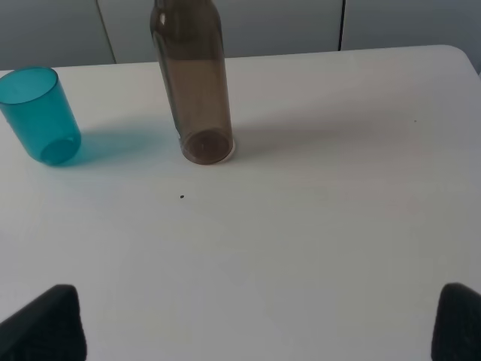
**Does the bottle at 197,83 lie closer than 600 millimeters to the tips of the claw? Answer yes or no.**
yes

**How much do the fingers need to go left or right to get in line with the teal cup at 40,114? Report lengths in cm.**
left by 20.6 centimeters

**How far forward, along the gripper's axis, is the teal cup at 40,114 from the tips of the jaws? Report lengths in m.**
0.390 meters

